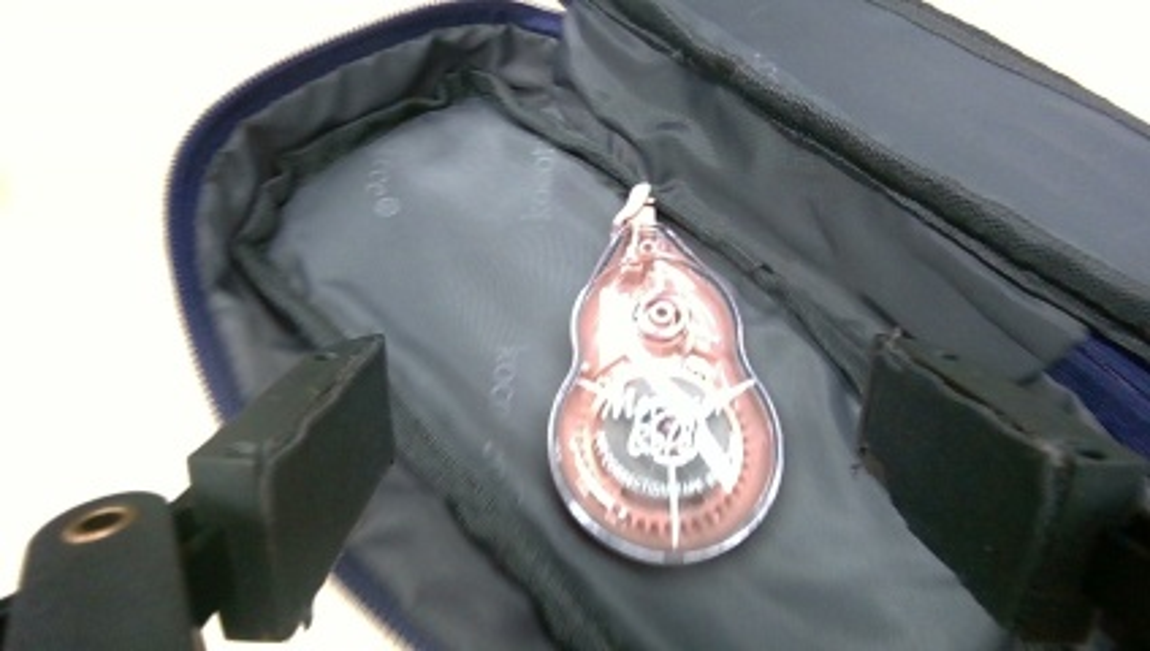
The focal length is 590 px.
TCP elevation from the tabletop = 1.5 inches
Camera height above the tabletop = 5.7 inches
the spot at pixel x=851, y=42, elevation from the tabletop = 0.7 inches
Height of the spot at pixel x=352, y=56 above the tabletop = 1.2 inches
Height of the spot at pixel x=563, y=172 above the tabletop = 0.0 inches
